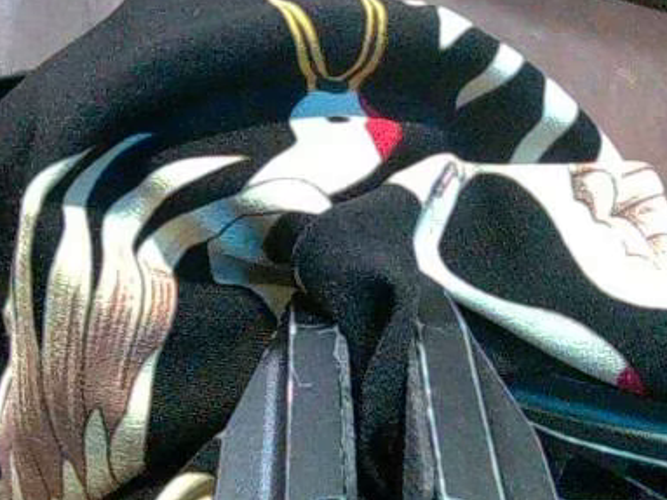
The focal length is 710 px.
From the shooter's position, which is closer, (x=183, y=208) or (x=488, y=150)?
(x=183, y=208)

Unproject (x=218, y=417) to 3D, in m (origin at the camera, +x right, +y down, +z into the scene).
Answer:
(-0.015, 0.021, 0.091)

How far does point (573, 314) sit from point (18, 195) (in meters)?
0.080

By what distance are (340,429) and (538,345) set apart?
41 mm

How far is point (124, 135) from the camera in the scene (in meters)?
0.090

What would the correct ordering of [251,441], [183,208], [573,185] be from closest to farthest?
[251,441] < [183,208] < [573,185]

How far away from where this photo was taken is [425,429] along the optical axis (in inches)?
2.79

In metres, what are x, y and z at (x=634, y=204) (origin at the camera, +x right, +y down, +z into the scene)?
(0.047, -0.007, 0.117)

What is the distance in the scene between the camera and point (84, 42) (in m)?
0.102

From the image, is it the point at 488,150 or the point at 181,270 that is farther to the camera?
the point at 488,150

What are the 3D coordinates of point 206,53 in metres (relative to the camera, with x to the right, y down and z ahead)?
(-0.017, -0.026, 0.091)

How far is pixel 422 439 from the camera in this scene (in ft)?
0.230

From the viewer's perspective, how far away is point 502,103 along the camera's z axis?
11.3cm

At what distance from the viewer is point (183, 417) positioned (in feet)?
0.298

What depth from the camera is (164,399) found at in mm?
91

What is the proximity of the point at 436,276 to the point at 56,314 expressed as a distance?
50 mm

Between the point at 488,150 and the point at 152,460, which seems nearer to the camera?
the point at 152,460

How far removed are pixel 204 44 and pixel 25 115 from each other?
0.099 ft

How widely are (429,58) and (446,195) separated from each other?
0.068ft

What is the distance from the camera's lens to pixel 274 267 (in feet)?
0.312

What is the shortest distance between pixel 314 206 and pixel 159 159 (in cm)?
2.2

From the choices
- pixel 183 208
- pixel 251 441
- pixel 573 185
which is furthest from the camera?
pixel 573 185

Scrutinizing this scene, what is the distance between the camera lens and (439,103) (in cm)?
11.0
